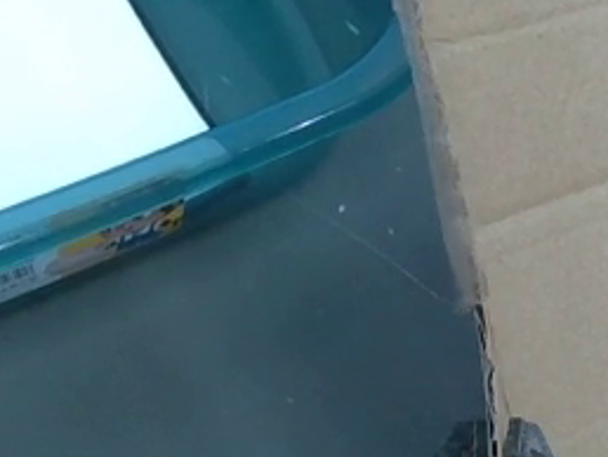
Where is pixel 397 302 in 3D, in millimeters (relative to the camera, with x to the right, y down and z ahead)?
(35, 27, 342)

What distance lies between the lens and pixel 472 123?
5.94 inches

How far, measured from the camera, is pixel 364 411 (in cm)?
32.0

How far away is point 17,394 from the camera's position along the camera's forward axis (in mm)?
318

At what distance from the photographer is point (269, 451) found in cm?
31.1

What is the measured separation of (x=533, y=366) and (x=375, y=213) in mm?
207

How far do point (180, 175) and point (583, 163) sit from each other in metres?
0.14

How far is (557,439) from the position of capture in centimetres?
15.8

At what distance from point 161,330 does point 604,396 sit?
198mm

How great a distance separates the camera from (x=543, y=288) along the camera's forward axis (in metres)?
0.16

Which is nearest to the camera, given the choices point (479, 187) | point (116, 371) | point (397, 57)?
point (479, 187)

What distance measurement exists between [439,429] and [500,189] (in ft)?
0.60

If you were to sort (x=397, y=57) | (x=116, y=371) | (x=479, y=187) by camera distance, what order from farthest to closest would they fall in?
(x=116, y=371)
(x=397, y=57)
(x=479, y=187)

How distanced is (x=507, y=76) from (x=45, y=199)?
0.15 meters

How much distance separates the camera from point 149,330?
33.1 centimetres

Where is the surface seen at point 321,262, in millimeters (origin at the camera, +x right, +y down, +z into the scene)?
(7, 13, 348)

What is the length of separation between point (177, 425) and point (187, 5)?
0.18 metres

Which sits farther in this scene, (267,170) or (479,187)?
(267,170)

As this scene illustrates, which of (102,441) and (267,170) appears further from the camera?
(267,170)

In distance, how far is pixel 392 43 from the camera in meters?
0.30

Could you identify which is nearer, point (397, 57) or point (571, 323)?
point (571, 323)

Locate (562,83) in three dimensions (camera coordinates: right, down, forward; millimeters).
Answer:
(44, -25, 156)

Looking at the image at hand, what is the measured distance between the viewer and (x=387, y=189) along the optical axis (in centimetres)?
36.6
